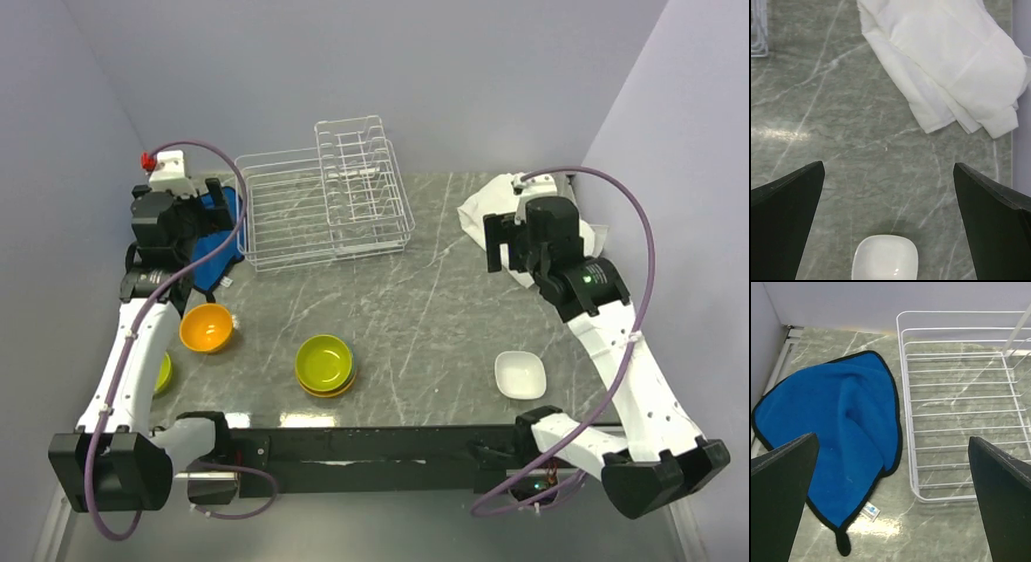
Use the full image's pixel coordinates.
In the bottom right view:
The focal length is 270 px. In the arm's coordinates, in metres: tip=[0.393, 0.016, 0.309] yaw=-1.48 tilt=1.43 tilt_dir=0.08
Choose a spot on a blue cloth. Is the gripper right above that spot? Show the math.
Blue cloth: pixel (838, 428)
Where the gripper would land: (887, 524)
Gap right in the picture ~ -0.082 m
Gap up in the picture ~ 0.132 m
Picture right, in the arm's axes = (cos(yaw), sin(yaw)) = (cos(-1.48), sin(-1.48)) = (0.091, -0.996)
Picture up, in the arm's axes = (-sin(yaw), cos(yaw)) = (0.996, 0.091)
Move = gap right * picture right + gap up * picture up = -0.082 * (0.091, -0.996) + 0.132 * (0.996, 0.091) = (0.124, 0.094) m
Target = tip + move = (0.393, 0.016) + (0.124, 0.094) = (0.517, 0.110) m
Distance to move = sqrt(0.124**2 + 0.094**2) = 0.156 m
Lined up (within 0.02 m)? 0.156 >= 0.02, so no
